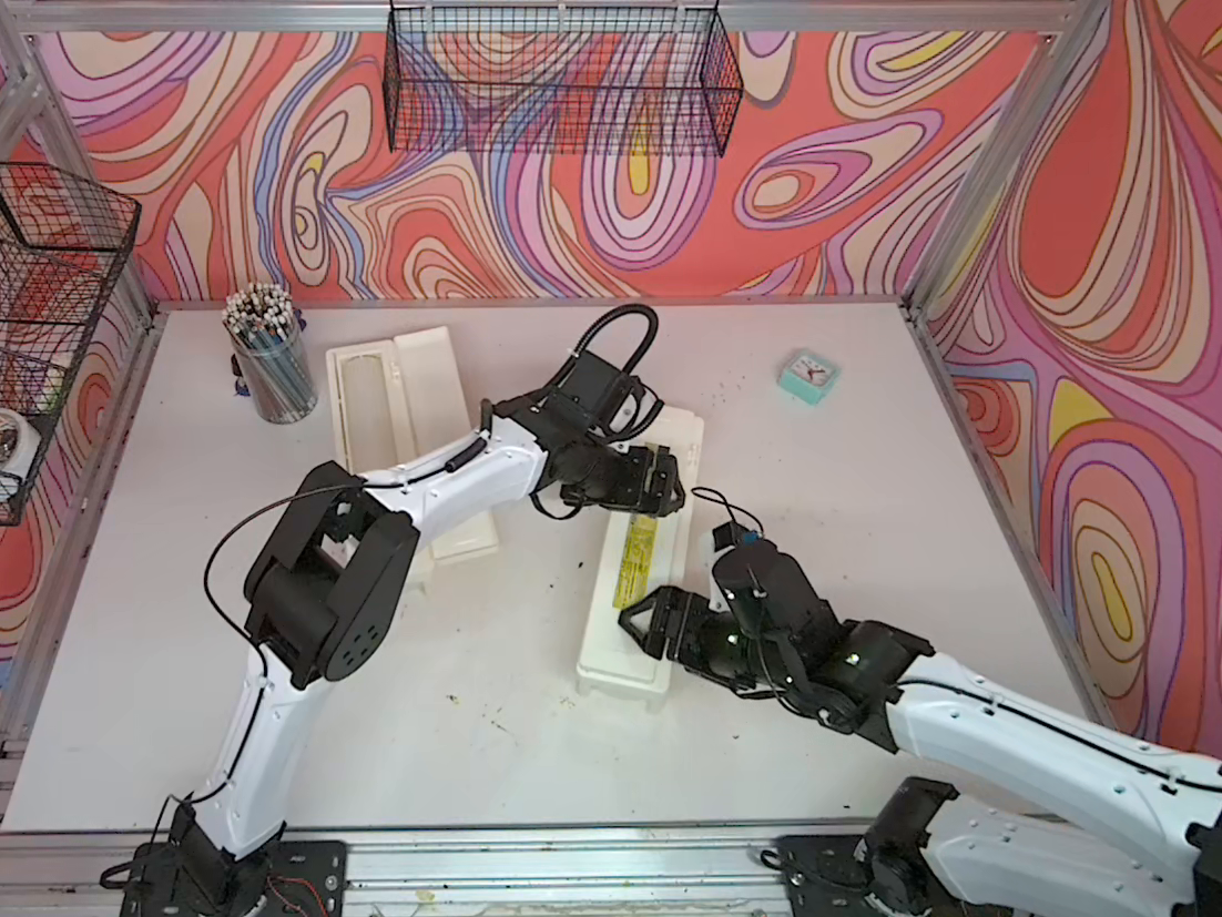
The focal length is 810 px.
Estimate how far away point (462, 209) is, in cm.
114.0
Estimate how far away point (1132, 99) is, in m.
0.847
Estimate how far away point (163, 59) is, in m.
0.968
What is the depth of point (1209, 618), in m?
0.757
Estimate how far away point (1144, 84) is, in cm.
83.7
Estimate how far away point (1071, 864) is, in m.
0.541
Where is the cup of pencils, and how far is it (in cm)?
(263, 324), 95.5 cm
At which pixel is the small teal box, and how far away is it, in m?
(808, 377), 1.112 m
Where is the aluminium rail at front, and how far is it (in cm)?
(439, 915), 74.2 cm
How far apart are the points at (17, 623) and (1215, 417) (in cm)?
126.9
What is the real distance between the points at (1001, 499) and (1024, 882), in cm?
61.6
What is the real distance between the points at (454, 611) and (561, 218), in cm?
56.7
